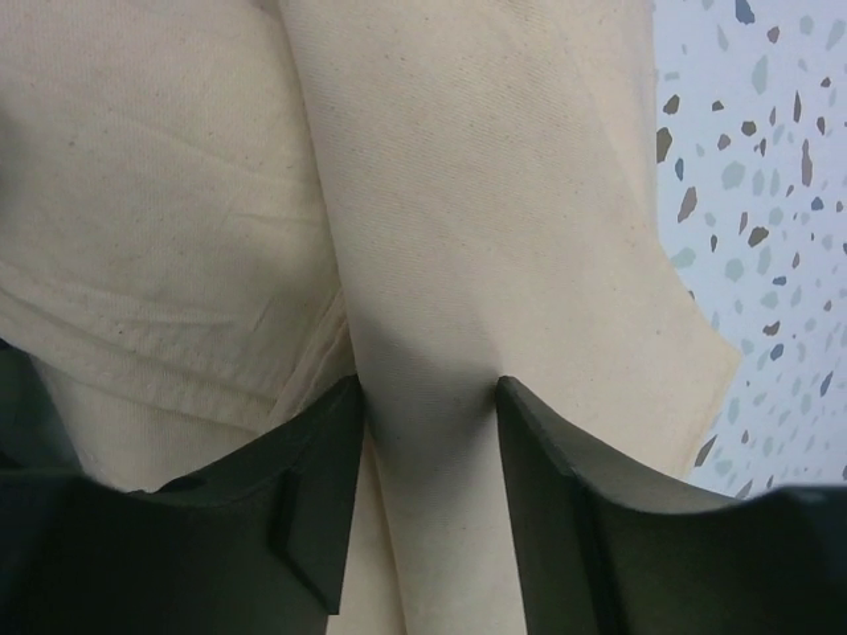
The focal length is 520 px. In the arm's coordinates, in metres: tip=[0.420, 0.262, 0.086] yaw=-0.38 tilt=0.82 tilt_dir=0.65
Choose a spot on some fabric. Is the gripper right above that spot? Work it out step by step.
Fabric: pixel (428, 122)
Where the gripper would land: (429, 388)
Error right in the picture ≈ -0.002 m
Error up in the picture ≈ 0.072 m
Picture right, in the arm's axes = (cos(yaw), sin(yaw)) = (cos(-0.38), sin(-0.38)) = (0.929, -0.371)
Picture up, in the arm's axes = (-sin(yaw), cos(yaw)) = (0.371, 0.929)
Move = error right × picture right + error up × picture up = -0.002 × (0.929, -0.371) + 0.072 × (0.371, 0.929) = (0.025, 0.068) m
Goal = tip + move = (0.420, 0.262) + (0.025, 0.068) = (0.445, 0.330) m
Distance to move = √(0.025² + 0.068²) = 0.072 m
Lined up (within 0.02 m)? 0.072 ≥ 0.02, so no
